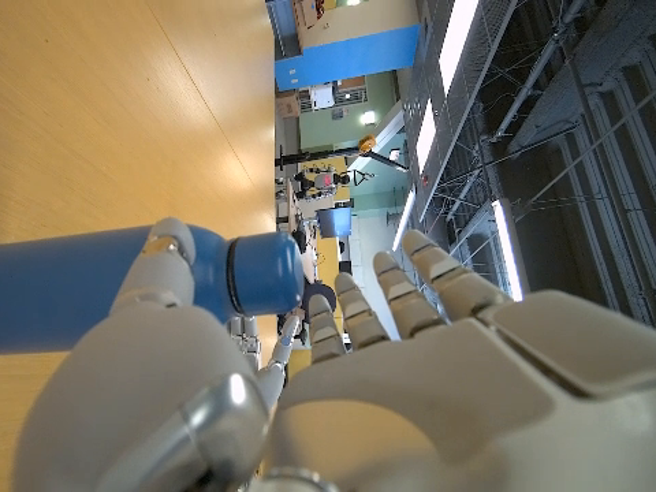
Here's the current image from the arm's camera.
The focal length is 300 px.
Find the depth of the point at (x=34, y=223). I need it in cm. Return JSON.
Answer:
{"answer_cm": 25.2}
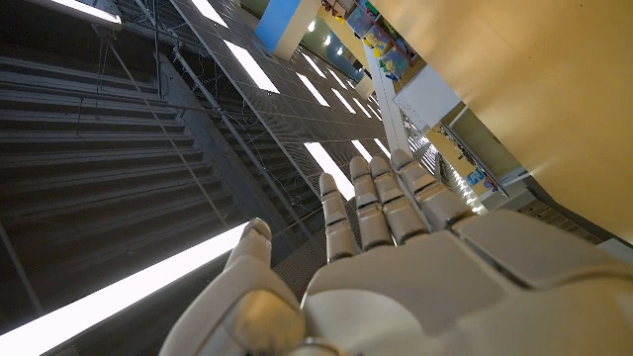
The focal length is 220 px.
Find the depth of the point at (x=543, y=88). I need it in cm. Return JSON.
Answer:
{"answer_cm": 48.7}
